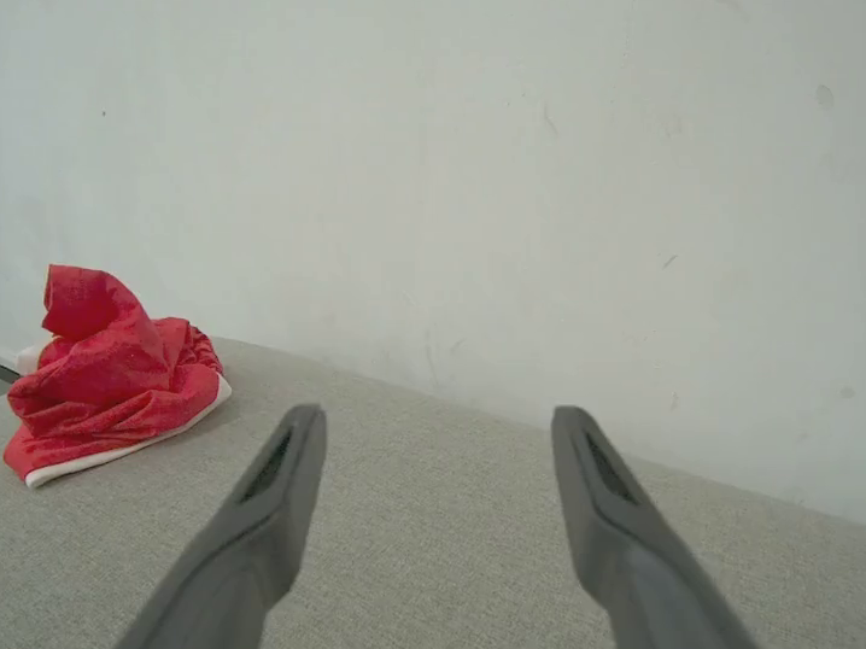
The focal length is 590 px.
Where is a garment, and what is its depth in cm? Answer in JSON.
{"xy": [112, 379], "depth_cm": 40.1}
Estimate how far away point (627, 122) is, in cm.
46.3
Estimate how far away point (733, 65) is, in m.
0.411
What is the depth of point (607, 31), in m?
0.445
